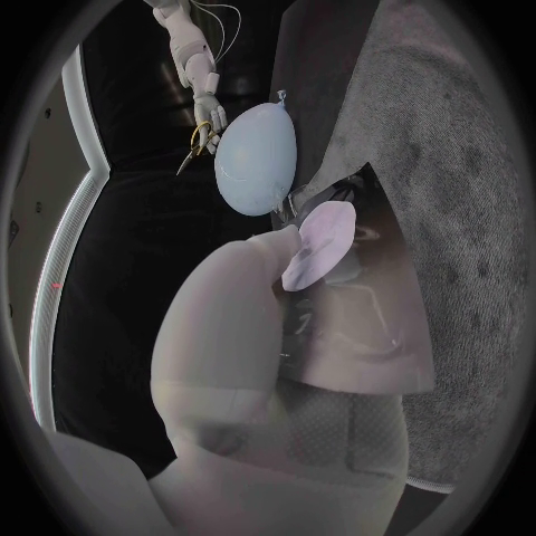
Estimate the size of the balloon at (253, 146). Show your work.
Actual size ≈ 17.5 cm
Edges: (250, 109), (261, 214)
Apparent size = √((261 − 250)² + (214 − 109)²) = 106 px
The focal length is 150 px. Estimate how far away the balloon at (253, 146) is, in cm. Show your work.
Distance from the camera = focal length × actual size ÷ apparent size = 150 × 17.5 ÷ 106 = 24.8 cm
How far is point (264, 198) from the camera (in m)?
0.278
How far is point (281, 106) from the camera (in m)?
0.228
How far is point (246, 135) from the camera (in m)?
0.233
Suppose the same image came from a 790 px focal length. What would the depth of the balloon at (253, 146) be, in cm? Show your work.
Distance from the camera = focal length × actual size ÷ apparent size = 790 × 17.5 ÷ 106 = 130.4 cm
